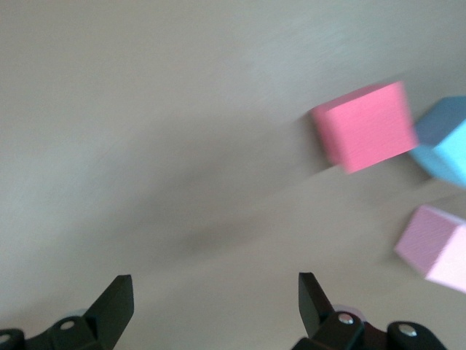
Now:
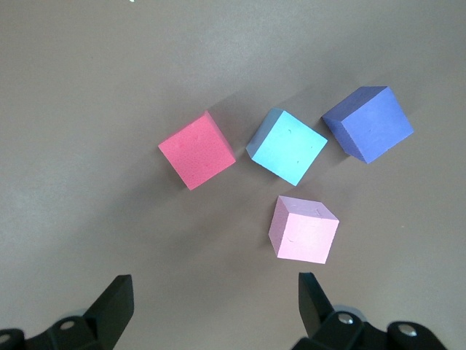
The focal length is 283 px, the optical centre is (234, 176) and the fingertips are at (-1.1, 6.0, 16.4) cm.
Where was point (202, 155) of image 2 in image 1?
[377, 132]
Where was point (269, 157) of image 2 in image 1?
[456, 151]
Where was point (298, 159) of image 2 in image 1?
out of view
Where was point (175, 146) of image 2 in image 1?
[349, 114]
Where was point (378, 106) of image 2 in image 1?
out of view
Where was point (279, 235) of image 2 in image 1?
[433, 250]
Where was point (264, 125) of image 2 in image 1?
[440, 113]
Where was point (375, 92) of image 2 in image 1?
out of view
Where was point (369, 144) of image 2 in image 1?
out of view
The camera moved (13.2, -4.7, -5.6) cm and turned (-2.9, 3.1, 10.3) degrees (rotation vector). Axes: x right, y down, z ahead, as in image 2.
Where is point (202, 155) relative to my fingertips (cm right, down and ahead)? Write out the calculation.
In image 1: (377, 132)
Lens distortion: small
Corrected for the turn = (377, 132) rotated by (2.9, -3.1, -10.3) degrees = (349, 95)
Disparity in x = 349 - 202 = 147 px
Pixels from centre = 349 - 234 = 115 px
Depth = (focal length * move right - pixels from centre * move ahead) / disparity = (283 * 13.2 - 115 * (-5.6)) / 147 = (3735.6 - (-644)) / 147 = 4379.6 / 147 = 29.8 cm
Right of the camera = (x - centre x) * depth / focal length = (202 - 234) * 29.8 / 283 = -3.4 cm
Down from the camera = (y - centre y) * depth / focal length = (155 - 176) * 29.8 / 283 = -2.2 cm
Offset = (right, down, depth) - fingertips = (-3.4, -2.2, 29.8) - (-1.1, 6.0, 16.4) = (-2.3, -8.2, 13.4) cm
Would the fingertips close on that exact spot? no
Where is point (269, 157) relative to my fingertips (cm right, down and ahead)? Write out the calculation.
In image 1: (456, 151)
Lens distortion: small
Corrected for the turn = (456, 151) rotated by (2.9, -3.1, -10.3) degrees = (425, 101)
Disparity in x = 425 - 269 = 156 px
Pixels from centre = 425 - 234 = 191 px
Depth = (focal length * move right - pixels from centre * move ahead) / disparity = (283 * 13.2 - 191 * (-5.6)) / 156 = (3735.6 - (-1069.6)) / 156 = 4805.2 / 156 = 30.8 cm
Right of the camera = (x - centre x) * depth / focal length = (269 - 234) * 30.8 / 283 = 3.8 cm
Down from the camera = (y - centre y) * depth / focal length = (157 - 176) * 30.8 / 283 = -2.1 cm
Offset = (right, down, depth) - fingertips = (3.8, -2.1, 30.8) - (-1.1, 6.0, 16.4) = (4.9, -8.1, 14.4) cm
Would the fingertips close on that exact spot? no
